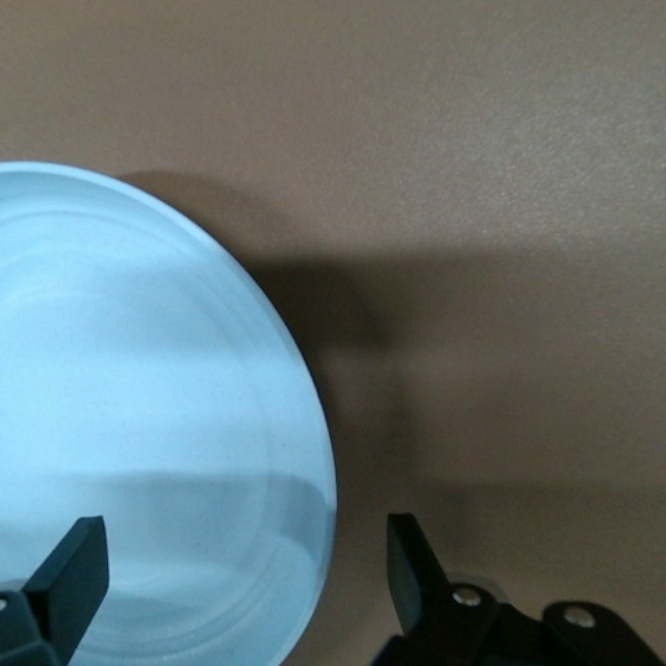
Looking at this frame, should the TCP go left to align with the blue plate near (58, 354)? Answer yes or no.
yes

What vertical offset, in the gripper frame, lies between the blue plate and the gripper's approach axis?
up by 4.8 cm

How far in front of the end effector tip, along its axis, is the blue plate?
4.1 cm

